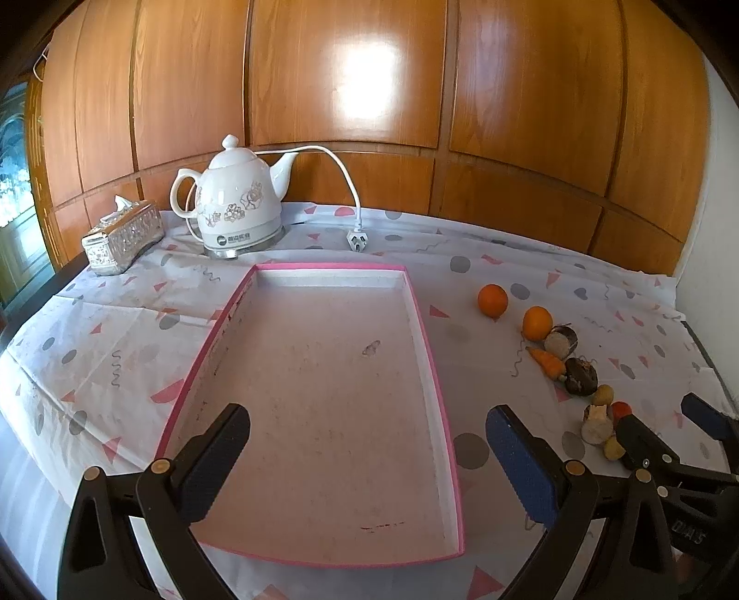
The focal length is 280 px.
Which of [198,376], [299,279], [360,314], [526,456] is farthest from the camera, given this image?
[299,279]

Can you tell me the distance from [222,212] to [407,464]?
40.0 cm

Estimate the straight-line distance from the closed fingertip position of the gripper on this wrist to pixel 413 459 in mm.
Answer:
79

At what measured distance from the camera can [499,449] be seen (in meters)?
0.090

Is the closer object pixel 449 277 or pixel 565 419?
pixel 565 419

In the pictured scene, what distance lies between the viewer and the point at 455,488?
0.132m

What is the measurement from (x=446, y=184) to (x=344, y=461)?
0.486m

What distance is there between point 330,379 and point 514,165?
1.625ft

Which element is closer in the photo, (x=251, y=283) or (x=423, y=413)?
(x=423, y=413)

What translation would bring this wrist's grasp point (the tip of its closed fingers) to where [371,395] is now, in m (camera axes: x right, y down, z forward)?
(0.004, 0.023, 0.086)

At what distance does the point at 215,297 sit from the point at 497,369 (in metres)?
0.329

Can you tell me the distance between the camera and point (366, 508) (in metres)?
0.147

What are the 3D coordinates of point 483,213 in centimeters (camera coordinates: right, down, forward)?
(22.5, -21.0, 48.9)

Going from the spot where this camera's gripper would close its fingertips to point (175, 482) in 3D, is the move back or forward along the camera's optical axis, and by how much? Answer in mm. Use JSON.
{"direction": "back", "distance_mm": 75}

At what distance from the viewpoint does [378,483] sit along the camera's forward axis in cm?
16.1

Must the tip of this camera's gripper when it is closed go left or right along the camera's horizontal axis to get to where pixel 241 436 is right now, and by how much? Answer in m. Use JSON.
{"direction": "left", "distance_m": 0.048}

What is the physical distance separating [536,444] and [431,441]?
0.392ft

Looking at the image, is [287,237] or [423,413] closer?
[423,413]

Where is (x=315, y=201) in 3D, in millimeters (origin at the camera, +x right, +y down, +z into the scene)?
(-102, -236, 519)

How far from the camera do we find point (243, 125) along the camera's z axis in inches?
16.86

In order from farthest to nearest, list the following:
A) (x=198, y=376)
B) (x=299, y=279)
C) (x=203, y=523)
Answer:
1. (x=299, y=279)
2. (x=198, y=376)
3. (x=203, y=523)

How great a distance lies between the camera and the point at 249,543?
12.0cm

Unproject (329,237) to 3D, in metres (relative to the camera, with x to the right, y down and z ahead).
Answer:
(-0.063, -0.141, 0.460)

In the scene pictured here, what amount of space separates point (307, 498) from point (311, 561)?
43mm

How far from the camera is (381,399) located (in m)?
0.214

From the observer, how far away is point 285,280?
0.330 m

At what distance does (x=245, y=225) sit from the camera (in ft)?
1.269
